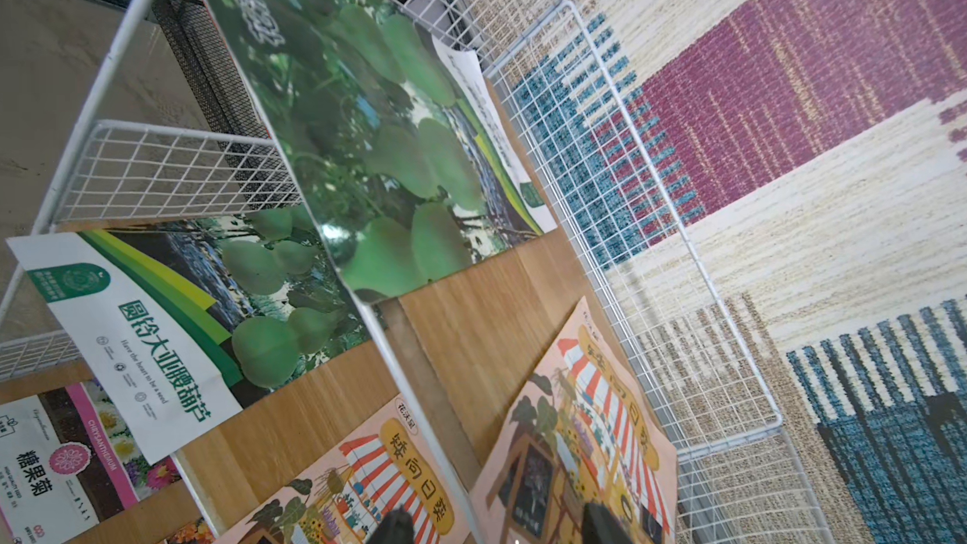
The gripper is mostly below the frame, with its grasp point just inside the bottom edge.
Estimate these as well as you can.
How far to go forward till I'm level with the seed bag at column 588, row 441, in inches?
2.7
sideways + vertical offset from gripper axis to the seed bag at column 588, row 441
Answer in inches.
1.5 to the right; 1.5 down
